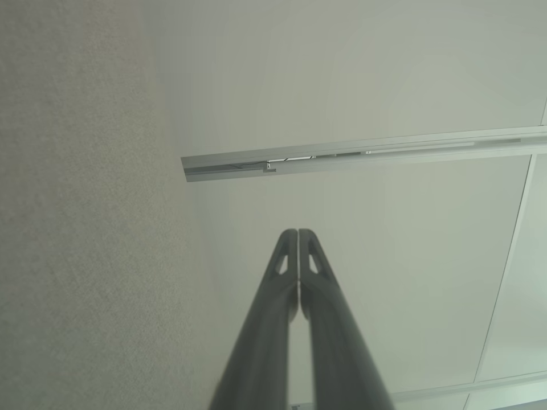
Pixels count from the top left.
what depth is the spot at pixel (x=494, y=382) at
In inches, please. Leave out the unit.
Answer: 39.9
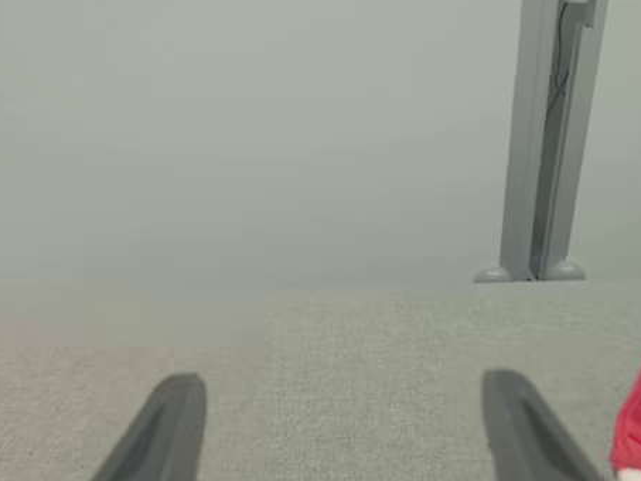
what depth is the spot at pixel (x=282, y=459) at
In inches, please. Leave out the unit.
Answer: 10.8
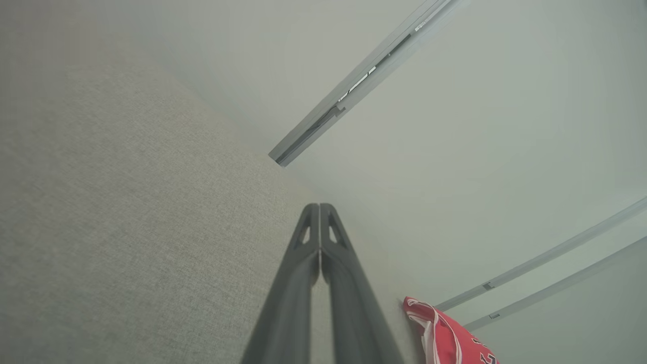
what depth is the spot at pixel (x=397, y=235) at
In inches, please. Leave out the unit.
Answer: 37.5
